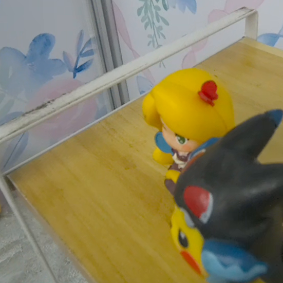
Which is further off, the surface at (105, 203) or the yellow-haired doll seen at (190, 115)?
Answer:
surface at (105, 203)
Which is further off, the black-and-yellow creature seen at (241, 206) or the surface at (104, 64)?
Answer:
surface at (104, 64)
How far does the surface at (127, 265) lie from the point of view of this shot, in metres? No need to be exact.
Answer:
0.14
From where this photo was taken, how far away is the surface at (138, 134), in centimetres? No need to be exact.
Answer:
20
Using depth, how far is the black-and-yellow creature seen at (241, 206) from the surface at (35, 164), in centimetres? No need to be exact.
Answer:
13
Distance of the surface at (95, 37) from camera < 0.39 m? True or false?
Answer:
false
